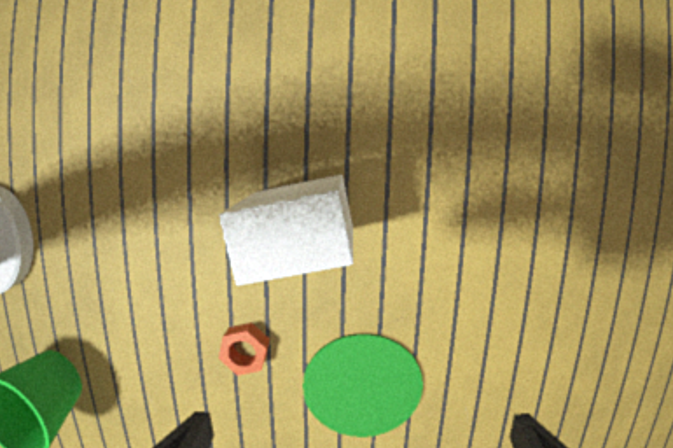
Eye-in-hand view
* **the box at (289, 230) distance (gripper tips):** 0.12 metres
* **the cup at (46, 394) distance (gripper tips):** 0.29 metres
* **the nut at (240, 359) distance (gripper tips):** 0.22 metres
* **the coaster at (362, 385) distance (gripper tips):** 0.22 metres
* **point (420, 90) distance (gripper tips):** 0.23 metres
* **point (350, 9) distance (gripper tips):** 0.26 metres
